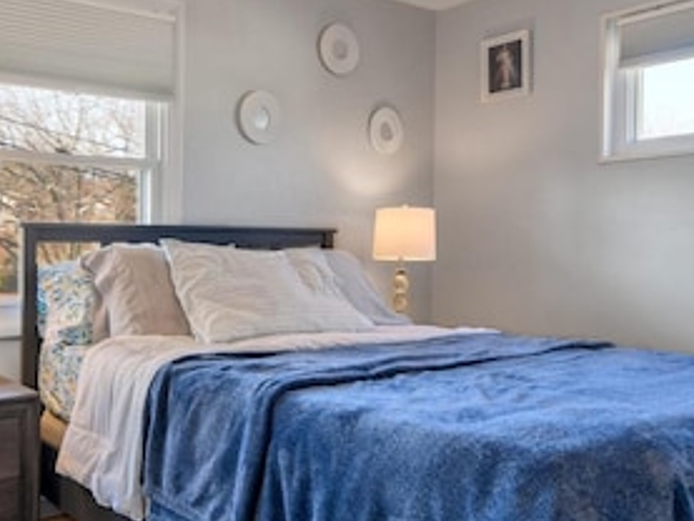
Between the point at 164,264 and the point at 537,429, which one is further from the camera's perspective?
the point at 164,264

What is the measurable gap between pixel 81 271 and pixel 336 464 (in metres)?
1.59

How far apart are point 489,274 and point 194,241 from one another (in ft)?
5.88

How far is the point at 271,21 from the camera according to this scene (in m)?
3.74

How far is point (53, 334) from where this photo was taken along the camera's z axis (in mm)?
2602

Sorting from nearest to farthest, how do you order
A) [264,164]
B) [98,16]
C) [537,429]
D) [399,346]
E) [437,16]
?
[537,429] → [399,346] → [98,16] → [264,164] → [437,16]

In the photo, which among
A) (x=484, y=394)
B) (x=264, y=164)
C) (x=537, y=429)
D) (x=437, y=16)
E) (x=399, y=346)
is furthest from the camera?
(x=437, y=16)

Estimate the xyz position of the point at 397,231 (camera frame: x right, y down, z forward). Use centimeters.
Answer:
(22, -14, 386)

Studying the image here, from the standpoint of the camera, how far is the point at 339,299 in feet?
10.2

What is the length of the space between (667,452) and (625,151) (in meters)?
2.57

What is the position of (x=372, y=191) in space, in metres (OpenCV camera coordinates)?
(0.11, -0.38, 4.24)

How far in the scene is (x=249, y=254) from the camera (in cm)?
297

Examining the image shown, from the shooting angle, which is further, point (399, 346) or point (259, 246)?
point (259, 246)

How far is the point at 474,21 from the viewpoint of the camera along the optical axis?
4.42 meters

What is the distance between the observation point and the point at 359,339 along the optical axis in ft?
8.89

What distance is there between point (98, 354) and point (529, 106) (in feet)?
9.12

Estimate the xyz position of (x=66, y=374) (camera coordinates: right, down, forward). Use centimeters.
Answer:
(-102, 42, 251)

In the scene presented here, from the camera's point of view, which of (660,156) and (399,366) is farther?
(660,156)

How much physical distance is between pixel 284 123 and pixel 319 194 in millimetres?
425

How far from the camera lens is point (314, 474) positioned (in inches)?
59.3

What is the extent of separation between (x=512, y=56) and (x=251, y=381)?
3014 mm

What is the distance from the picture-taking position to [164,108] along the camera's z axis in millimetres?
3336

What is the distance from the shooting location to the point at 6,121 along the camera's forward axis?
2847 millimetres
